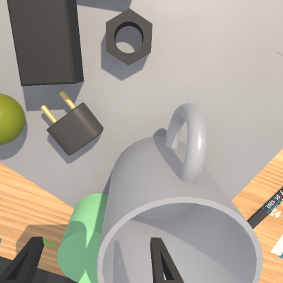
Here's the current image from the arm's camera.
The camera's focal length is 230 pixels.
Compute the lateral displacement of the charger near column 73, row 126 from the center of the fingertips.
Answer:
2.8 centimeters left.
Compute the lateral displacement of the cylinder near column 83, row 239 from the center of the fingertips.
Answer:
2.0 centimeters left.
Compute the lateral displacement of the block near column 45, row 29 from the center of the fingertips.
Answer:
3.9 centimeters left.
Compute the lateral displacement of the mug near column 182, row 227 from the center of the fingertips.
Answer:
5.8 centimeters right.
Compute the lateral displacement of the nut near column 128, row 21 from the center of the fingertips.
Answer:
1.4 centimeters right.
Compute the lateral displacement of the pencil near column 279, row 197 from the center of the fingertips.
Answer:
14.8 centimeters right.
